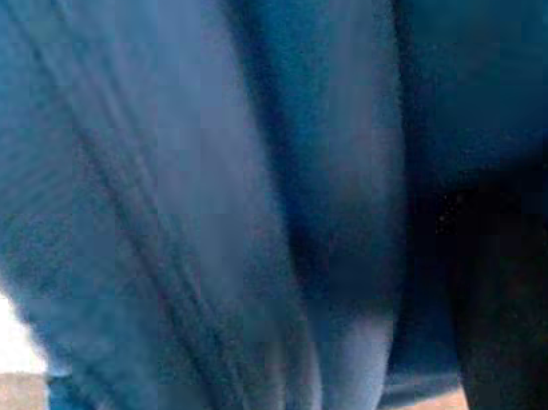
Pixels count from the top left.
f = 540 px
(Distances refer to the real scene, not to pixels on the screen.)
### Between point (547, 330) and point (350, 277), how far is it?
about 2.8 cm

### Can you tell how far point (497, 144) is from the camera?
about 7.8 cm

### How far would I have to move to get from point (491, 159) to point (497, 144) in a straight line?
about 0.3 cm

### Depth of point (350, 277) from the viewer?
about 8.0 cm

### Is it more than 6 cm from the camera to point (491, 159)?
yes

### What is the distance between the camera and point (547, 330)?
about 6.3 cm

